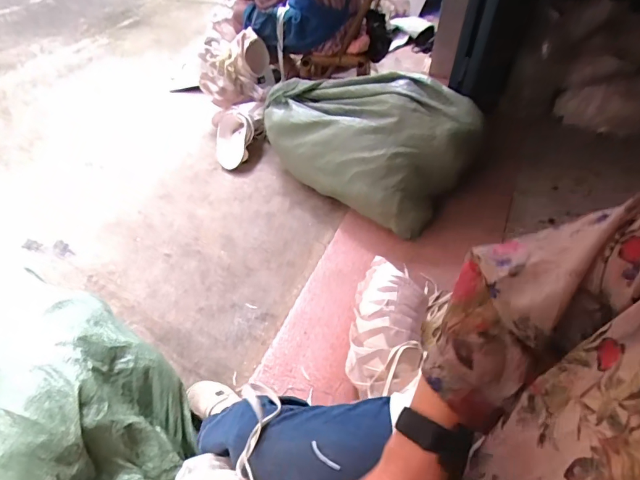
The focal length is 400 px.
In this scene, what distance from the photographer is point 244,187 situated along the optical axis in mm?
1505

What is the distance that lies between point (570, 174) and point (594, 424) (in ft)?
4.24

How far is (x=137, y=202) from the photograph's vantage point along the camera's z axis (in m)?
1.53

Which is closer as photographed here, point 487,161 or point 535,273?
point 535,273

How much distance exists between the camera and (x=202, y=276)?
1236 millimetres

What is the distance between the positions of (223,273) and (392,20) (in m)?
2.14

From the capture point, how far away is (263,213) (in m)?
1.42

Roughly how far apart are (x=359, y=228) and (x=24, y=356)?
0.89 meters

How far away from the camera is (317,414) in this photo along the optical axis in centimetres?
47.8

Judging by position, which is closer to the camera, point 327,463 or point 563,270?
point 563,270

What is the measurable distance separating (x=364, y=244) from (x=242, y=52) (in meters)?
0.89

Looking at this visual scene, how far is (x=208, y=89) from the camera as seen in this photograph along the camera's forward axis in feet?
5.64

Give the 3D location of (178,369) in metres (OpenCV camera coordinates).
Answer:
(-0.355, 0.327, 1.018)

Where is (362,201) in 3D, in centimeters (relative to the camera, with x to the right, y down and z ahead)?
(13.7, -12.2, 126.6)

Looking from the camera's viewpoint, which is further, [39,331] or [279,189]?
[279,189]

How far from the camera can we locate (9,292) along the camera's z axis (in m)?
0.87

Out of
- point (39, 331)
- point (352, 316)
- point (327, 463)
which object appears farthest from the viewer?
point (352, 316)

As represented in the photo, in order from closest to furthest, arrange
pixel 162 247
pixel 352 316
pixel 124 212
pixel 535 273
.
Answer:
pixel 535 273
pixel 352 316
pixel 162 247
pixel 124 212

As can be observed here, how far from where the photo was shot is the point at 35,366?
71.3cm

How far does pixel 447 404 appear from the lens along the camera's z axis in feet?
1.03

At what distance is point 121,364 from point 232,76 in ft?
4.23

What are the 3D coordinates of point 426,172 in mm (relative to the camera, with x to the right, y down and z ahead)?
(322, -203, 1195)

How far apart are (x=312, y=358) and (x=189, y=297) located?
0.43 meters
